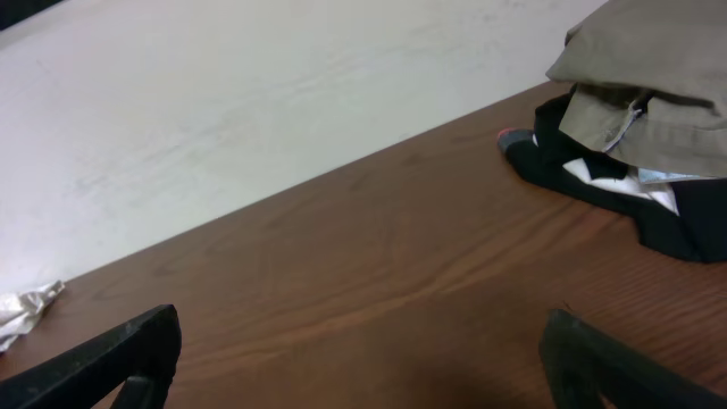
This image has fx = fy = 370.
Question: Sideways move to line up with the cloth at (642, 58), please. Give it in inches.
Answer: 8.2in to the right

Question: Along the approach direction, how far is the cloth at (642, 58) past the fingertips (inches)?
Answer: 8.7in

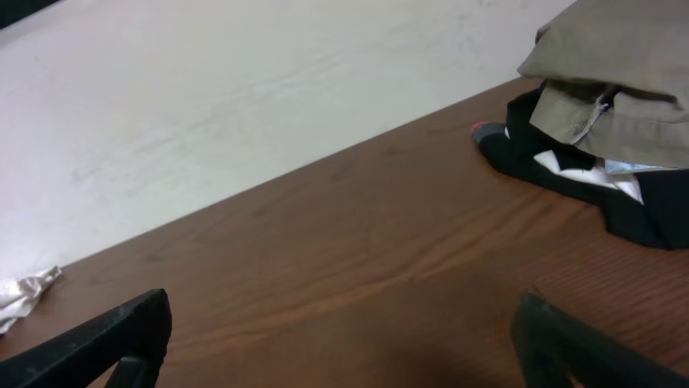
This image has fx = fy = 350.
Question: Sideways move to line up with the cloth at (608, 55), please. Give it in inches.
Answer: 8.2in to the right

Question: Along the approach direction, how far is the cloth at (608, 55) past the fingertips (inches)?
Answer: 8.7in

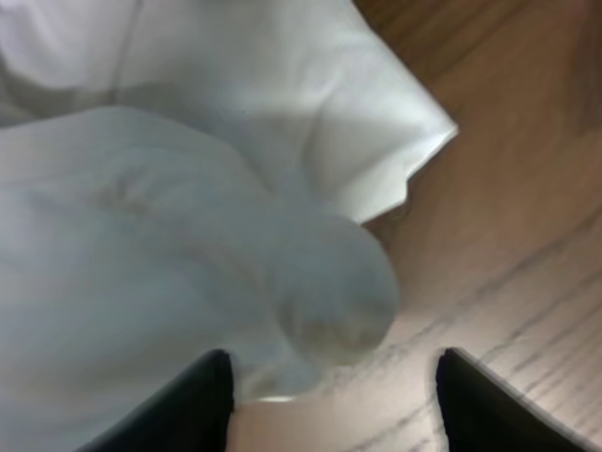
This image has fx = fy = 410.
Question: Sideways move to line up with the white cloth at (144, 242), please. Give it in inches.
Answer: 2.7in to the left

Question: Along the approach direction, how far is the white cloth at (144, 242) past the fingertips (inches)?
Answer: 2.2in

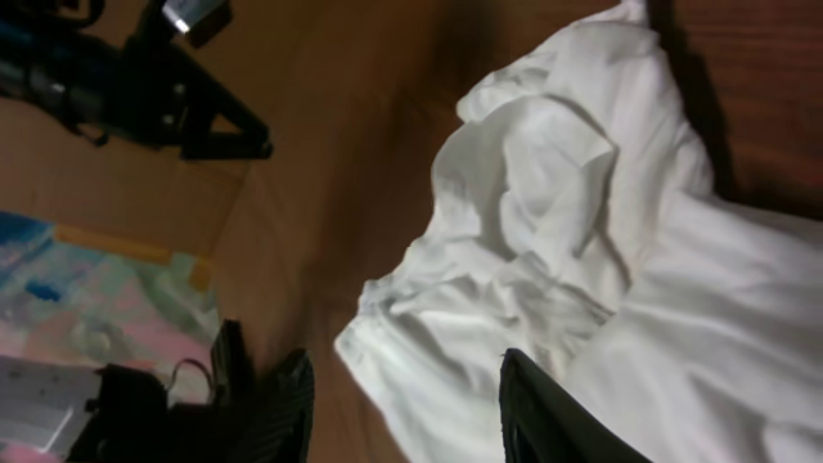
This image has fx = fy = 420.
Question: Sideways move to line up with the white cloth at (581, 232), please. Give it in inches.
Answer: 3.2in to the right

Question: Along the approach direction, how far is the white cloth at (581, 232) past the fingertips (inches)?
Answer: 4.2in

